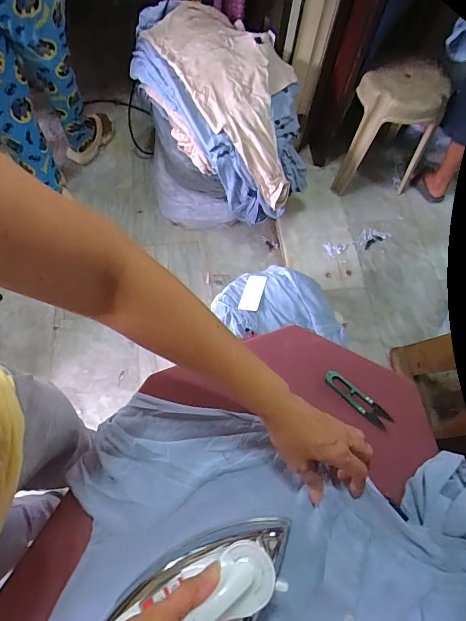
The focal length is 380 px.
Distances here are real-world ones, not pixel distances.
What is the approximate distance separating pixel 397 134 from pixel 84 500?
1.845 metres

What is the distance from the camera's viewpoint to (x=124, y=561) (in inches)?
16.97

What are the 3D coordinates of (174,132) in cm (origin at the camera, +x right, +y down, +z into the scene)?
(-19.9, -60.5, 128.2)

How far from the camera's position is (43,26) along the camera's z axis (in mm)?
1044

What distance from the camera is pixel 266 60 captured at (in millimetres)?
1227

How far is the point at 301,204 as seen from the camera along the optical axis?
1602mm

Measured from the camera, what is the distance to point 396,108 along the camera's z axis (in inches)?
50.86

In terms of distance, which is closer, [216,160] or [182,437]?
[182,437]

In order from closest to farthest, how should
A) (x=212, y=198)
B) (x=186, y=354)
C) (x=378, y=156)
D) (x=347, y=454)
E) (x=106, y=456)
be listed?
(x=186, y=354)
(x=347, y=454)
(x=106, y=456)
(x=212, y=198)
(x=378, y=156)

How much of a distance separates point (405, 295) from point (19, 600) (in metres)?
1.433

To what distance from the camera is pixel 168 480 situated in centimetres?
46.1

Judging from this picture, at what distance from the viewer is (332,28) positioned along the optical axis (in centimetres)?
126.8

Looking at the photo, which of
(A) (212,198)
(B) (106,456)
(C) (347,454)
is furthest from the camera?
(A) (212,198)

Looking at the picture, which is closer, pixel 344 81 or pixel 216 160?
pixel 216 160

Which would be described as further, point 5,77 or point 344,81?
point 344,81

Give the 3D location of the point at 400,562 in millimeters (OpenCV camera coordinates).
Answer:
(183, 275, 414)

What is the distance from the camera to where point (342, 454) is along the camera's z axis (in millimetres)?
408

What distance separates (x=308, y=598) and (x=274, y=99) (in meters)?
1.291

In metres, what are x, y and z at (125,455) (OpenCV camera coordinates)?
(-0.134, 0.182, 0.473)

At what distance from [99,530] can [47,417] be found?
16.6cm

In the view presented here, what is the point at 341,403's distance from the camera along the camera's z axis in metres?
0.509

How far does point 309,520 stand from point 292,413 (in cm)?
14.9

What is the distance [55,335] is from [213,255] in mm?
680
